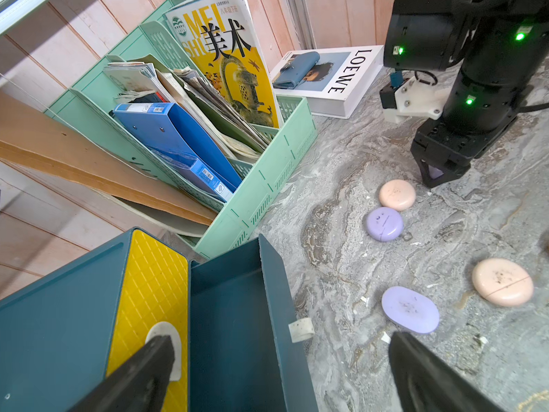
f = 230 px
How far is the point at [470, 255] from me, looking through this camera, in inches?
Approx. 11.0 in.
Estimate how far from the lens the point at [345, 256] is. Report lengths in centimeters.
Approx. 34.1 cm.
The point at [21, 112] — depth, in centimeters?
Approx. 31.0 cm.
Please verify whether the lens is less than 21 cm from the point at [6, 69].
No.
